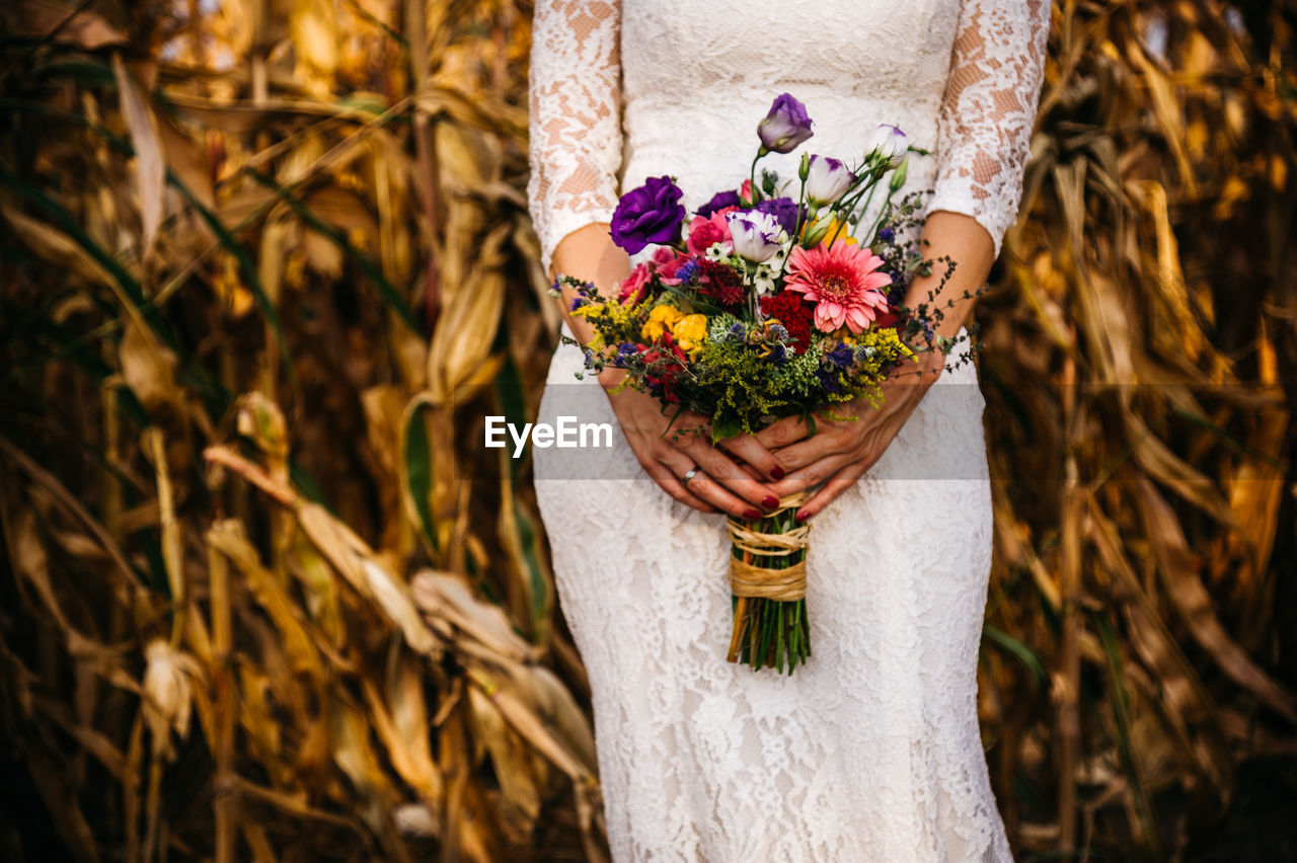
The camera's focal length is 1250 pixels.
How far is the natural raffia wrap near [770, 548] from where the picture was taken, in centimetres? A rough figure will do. 100 centimetres
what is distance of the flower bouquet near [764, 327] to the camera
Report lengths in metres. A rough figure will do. 0.91 metres
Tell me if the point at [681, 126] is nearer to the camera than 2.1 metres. Yes
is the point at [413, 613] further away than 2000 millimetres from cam No
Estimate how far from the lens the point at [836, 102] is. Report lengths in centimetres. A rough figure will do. 106 centimetres
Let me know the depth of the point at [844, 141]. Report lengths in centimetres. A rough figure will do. 105 centimetres
